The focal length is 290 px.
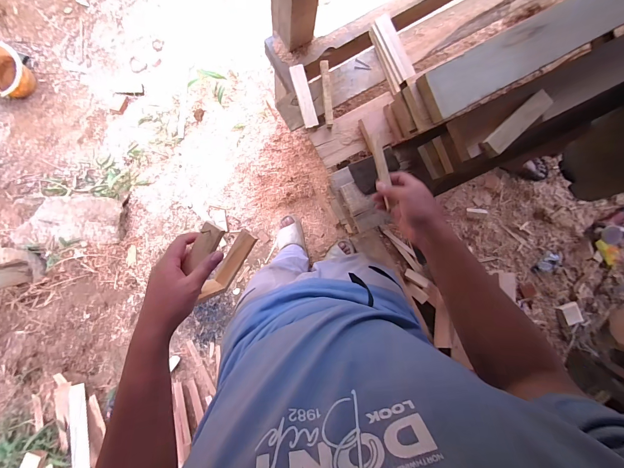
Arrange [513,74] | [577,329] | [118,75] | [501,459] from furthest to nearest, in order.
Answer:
[118,75] → [577,329] → [513,74] → [501,459]

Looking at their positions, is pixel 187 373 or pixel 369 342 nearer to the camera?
pixel 369 342

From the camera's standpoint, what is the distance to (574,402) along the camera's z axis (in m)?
0.271

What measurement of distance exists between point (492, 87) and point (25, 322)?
1.818 metres

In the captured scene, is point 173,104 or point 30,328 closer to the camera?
point 30,328

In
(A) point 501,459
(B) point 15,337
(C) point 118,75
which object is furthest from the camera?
(C) point 118,75

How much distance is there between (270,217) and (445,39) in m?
1.009

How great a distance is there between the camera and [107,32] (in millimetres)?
1581

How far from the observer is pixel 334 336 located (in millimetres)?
349

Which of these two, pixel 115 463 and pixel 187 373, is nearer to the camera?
pixel 115 463

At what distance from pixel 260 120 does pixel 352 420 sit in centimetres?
137.7

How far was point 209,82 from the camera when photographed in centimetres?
156.9

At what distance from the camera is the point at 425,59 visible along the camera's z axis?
69.5 cm

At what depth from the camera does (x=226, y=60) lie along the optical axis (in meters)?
1.611

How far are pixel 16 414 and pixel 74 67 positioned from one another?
166.2 cm

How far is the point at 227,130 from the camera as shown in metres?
1.517

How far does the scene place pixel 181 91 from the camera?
5.199 ft

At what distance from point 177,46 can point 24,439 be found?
197.0 cm

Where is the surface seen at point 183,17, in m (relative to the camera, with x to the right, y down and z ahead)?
(-0.725, -1.219, 1.653)

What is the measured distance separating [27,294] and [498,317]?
1.713 meters

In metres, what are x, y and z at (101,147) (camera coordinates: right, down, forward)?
(-1.095, -0.449, 1.530)

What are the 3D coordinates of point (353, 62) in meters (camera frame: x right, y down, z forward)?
(0.096, -0.395, 0.675)

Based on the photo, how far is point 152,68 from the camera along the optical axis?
1.628m
